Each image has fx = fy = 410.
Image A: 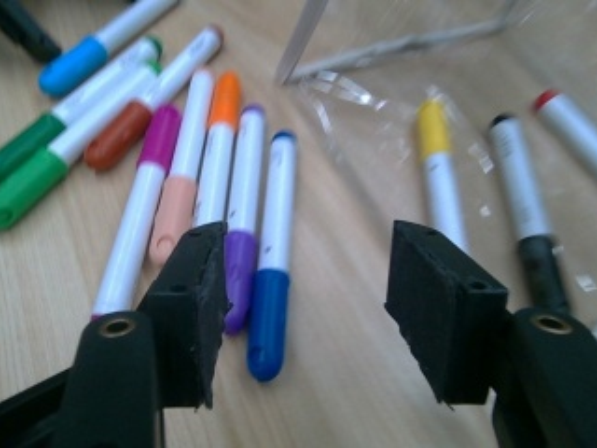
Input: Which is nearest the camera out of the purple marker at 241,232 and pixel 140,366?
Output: pixel 140,366
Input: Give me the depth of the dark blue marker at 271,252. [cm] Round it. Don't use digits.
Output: nineteen centimetres
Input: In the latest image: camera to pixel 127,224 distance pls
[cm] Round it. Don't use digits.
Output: nineteen centimetres
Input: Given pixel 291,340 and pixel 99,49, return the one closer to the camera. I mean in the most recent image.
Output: pixel 291,340
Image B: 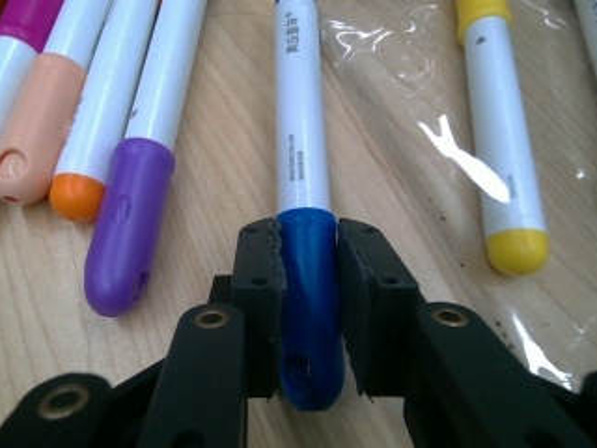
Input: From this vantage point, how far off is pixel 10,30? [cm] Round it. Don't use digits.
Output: twelve centimetres
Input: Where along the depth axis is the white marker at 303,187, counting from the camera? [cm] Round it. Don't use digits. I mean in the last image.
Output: nine centimetres
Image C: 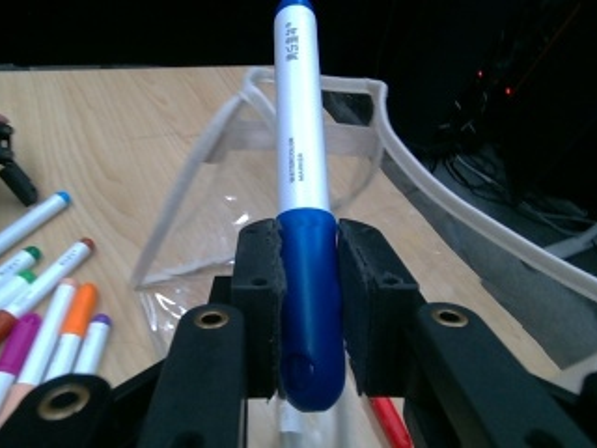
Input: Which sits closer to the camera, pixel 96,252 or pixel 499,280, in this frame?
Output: pixel 96,252
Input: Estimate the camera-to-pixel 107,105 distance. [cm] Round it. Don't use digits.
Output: forty-nine centimetres
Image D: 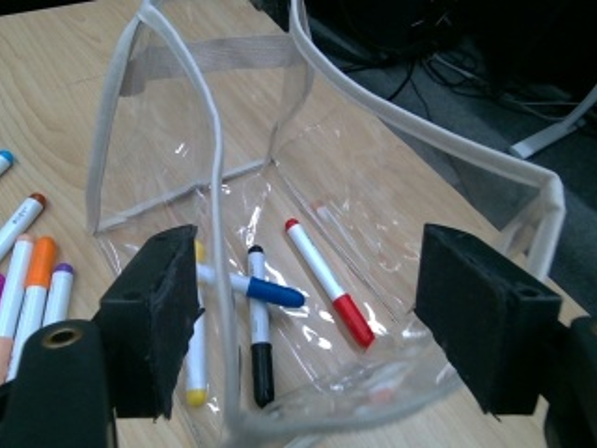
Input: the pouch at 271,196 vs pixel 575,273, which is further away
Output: pixel 575,273
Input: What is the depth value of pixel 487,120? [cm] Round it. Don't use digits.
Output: one hundred seventy-six centimetres
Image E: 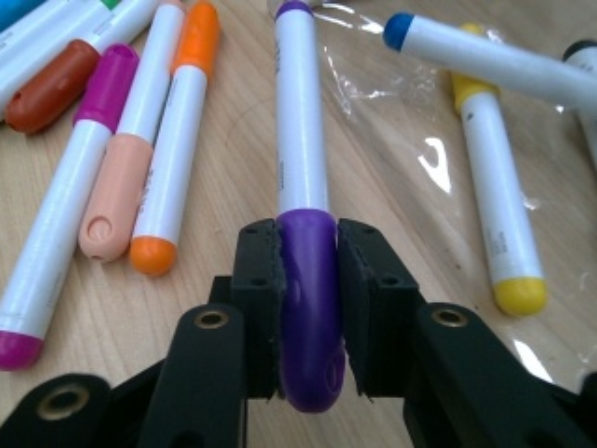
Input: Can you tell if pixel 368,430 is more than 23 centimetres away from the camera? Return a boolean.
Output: false
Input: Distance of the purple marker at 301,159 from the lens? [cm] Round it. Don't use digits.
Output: twelve centimetres
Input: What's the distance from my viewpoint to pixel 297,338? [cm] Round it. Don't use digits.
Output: nine centimetres
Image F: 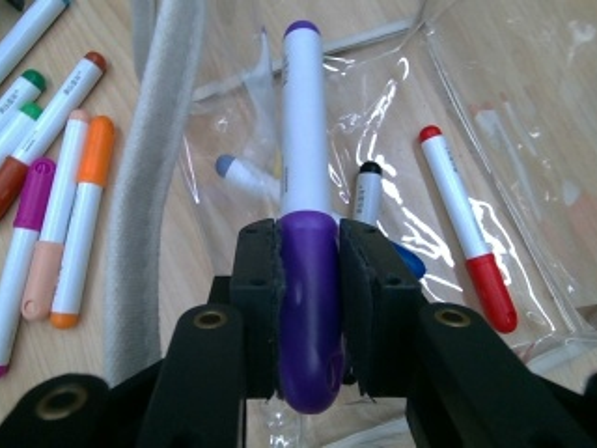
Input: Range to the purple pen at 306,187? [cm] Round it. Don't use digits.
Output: twelve centimetres
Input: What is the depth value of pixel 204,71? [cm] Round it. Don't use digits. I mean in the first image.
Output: twenty-five centimetres
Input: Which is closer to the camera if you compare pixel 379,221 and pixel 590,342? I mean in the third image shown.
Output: pixel 379,221
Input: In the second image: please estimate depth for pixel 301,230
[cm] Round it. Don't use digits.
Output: nine centimetres
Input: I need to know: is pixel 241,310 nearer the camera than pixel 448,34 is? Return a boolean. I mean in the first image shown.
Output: true
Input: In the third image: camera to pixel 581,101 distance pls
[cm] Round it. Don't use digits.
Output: one hundred fifty-six centimetres
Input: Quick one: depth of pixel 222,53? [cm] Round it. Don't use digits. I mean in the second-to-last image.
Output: nineteen centimetres
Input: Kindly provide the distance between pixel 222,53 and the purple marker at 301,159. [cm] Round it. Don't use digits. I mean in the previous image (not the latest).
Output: ten centimetres
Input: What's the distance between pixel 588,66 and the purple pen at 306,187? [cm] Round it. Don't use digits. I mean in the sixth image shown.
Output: twenty-nine centimetres
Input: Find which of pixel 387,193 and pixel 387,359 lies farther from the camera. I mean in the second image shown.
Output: pixel 387,193
